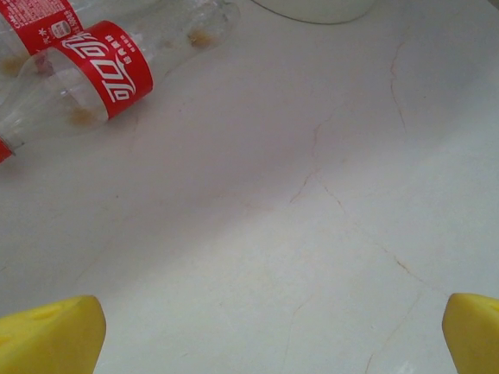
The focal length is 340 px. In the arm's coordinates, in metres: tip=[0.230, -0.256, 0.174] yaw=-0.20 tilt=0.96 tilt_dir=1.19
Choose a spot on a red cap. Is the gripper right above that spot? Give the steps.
Red cap: at (1, 151)
Going straight down, the gripper lands at: (215, 344)
Offset right in the image ~ -0.151 m
Offset up in the image ~ 0.111 m
Image right, in the arm's axes = (cos(yaw), sin(yaw)) = (cos(-0.20), sin(-0.20)) = (0.980, -0.199)
Image up, in the arm's axes = (-sin(yaw), cos(yaw)) = (0.199, 0.980)
Move = offset right * image right + offset up * image up = -0.151 * (0.980, -0.199) + 0.111 * (0.199, 0.980) = (-0.126, 0.139) m
Target = tip + move = (0.230, -0.256) + (-0.126, 0.139) = (0.104, -0.117) m
Distance to move = sqrt((-0.126)**2 + 0.139**2) = 0.188 m
Lined up (within 0.02 m)? 0.188 >= 0.02, so no
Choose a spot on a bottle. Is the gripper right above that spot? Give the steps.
Bottle: at (75, 85)
Going straight down, the gripper lands at: (215, 344)
Offset right in the image ~ -0.112 m
Offset up in the image ~ 0.156 m
Image right, in the arm's axes = (cos(yaw), sin(yaw)) = (cos(-0.20), sin(-0.20)) = (0.980, -0.199)
Image up, in the arm's axes = (-sin(yaw), cos(yaw)) = (0.199, 0.980)
Move = offset right * image right + offset up * image up = -0.112 * (0.980, -0.199) + 0.156 * (0.199, 0.980) = (-0.079, 0.175) m
Target = tip + move = (0.230, -0.256) + (-0.079, 0.175) = (0.151, -0.081) m
Distance to move = sqrt((-0.079)**2 + 0.175**2) = 0.192 m
Lined up (within 0.02 m)? 0.192 >= 0.02, so no
